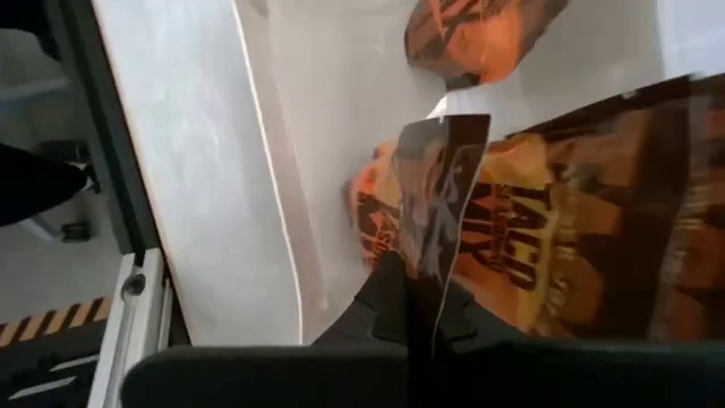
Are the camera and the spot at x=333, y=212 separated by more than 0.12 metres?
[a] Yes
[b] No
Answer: a
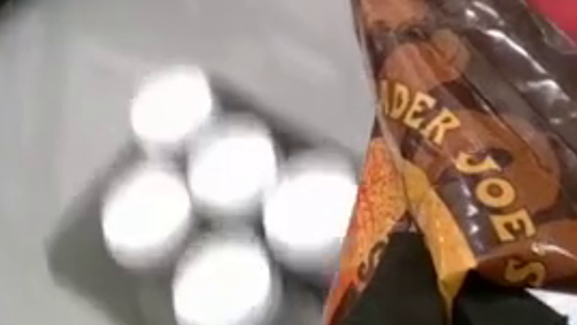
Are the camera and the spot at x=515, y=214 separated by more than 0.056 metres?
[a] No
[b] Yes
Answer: b
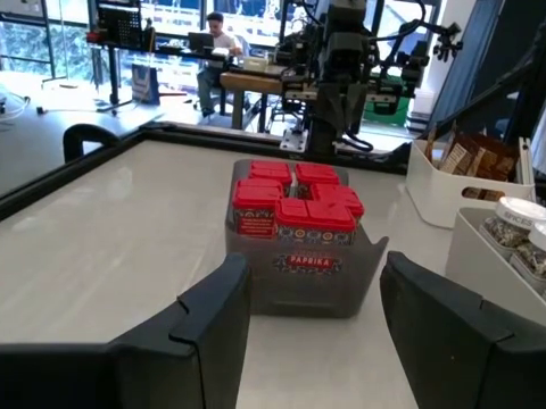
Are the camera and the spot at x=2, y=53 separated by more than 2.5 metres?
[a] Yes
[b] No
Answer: a
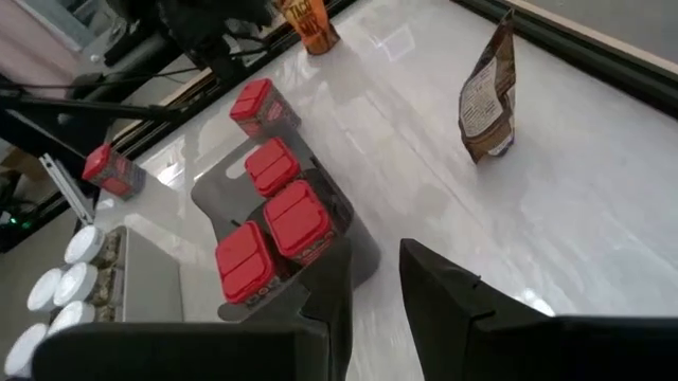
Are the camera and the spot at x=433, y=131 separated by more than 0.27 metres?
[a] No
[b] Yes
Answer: b
